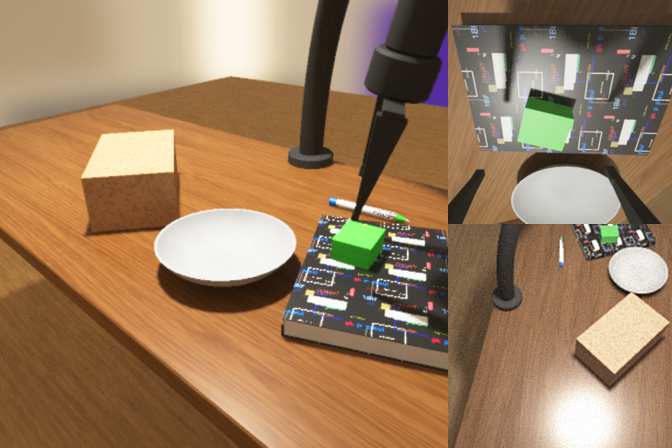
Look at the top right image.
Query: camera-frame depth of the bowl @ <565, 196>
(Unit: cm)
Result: About 33 cm
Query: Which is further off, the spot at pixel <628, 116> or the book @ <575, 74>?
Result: The spot at pixel <628, 116>
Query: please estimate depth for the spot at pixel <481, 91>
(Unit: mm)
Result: About 199 mm
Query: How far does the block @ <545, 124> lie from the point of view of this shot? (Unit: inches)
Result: About 8 in
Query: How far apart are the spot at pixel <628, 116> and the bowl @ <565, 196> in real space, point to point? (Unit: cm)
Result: About 20 cm
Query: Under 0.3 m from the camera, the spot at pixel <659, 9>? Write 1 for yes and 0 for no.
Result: 1
